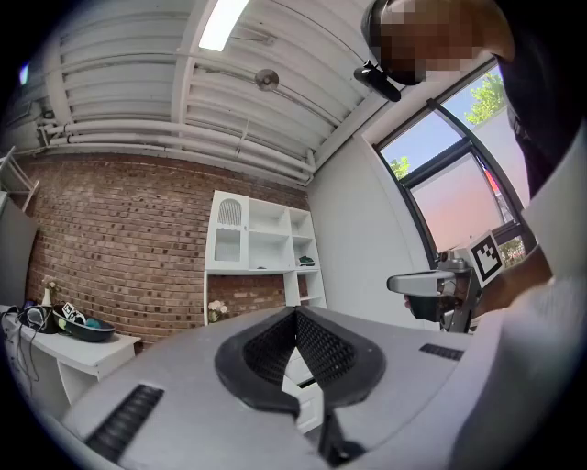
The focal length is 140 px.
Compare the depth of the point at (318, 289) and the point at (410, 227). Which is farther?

the point at (318, 289)

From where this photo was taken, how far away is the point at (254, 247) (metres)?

1.34 m

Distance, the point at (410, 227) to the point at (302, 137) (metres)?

1.71 m

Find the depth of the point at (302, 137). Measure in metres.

1.67 m

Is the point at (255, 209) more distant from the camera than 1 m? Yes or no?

yes

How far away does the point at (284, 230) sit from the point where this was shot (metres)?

1.40 m

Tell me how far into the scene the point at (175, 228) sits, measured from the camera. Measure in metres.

1.06 m

